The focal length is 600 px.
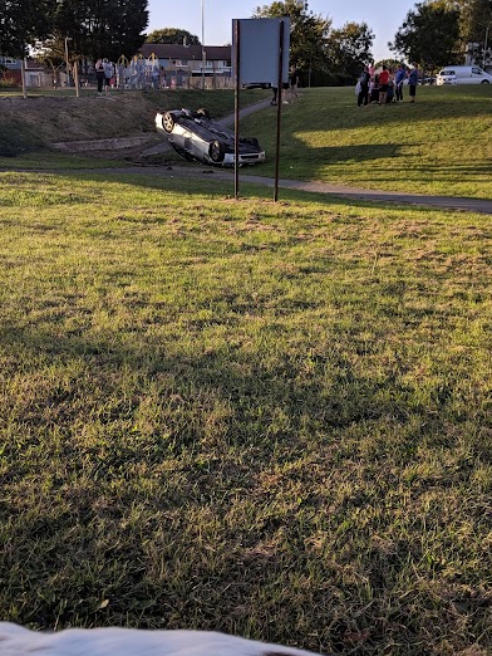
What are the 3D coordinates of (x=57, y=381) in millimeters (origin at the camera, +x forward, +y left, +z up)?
(3692, 1155, -326)

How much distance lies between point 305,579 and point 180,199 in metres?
9.83

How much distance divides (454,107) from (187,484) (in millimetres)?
26197

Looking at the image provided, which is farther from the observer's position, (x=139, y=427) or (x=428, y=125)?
(x=428, y=125)

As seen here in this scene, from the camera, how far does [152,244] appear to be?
24.9ft

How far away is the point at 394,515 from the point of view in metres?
2.64

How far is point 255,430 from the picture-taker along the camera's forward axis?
128 inches

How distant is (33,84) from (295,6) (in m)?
24.2

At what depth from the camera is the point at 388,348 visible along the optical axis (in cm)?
435

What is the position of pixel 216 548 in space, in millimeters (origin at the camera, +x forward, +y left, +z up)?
(2421, 118, -877)

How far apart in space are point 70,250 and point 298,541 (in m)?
5.44

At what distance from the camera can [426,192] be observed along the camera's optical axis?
1484cm

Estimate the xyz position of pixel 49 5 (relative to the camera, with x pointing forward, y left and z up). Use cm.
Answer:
(4992, 1641, 2689)

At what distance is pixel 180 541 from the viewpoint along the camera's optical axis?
2458 mm

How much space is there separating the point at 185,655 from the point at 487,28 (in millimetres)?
85862

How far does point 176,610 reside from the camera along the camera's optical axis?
7.05 feet

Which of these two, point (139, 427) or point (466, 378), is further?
point (466, 378)

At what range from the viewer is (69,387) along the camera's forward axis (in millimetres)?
3631

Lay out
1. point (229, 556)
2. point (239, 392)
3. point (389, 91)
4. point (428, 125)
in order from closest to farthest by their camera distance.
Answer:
point (229, 556), point (239, 392), point (428, 125), point (389, 91)

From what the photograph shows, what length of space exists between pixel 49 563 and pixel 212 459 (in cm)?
93

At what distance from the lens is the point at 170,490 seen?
2757 mm

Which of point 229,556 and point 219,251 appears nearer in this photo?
point 229,556

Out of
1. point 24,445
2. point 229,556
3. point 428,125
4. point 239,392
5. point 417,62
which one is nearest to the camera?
point 229,556
